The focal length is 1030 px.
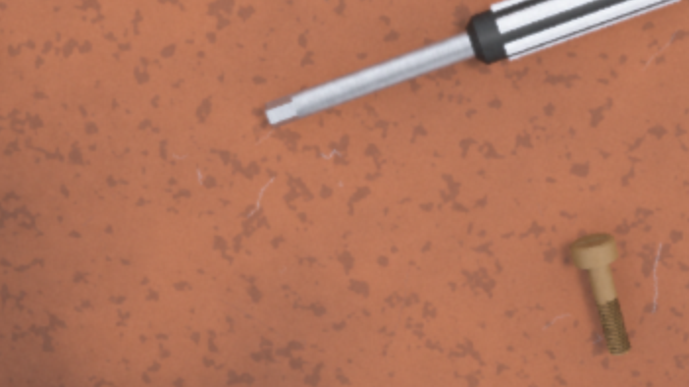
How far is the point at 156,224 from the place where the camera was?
1.205 ft

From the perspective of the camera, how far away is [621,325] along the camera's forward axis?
0.35m

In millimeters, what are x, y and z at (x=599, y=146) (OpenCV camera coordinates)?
(86, -16, 345)

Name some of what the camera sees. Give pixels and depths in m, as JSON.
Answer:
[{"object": "screwdriver", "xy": [515, 26], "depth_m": 0.320}, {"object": "bolt", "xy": [603, 287], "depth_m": 0.346}]

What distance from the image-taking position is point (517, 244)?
0.36 meters

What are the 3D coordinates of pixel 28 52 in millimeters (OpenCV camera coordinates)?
(-109, -49, 355)

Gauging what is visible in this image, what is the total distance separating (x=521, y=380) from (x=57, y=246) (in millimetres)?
174

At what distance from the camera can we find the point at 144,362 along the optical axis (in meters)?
0.38

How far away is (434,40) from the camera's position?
0.34m

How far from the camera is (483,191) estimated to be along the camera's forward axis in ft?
1.16

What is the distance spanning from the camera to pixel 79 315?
14.93 inches

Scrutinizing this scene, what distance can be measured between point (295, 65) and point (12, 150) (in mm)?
106

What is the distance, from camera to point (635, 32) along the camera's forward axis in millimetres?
334
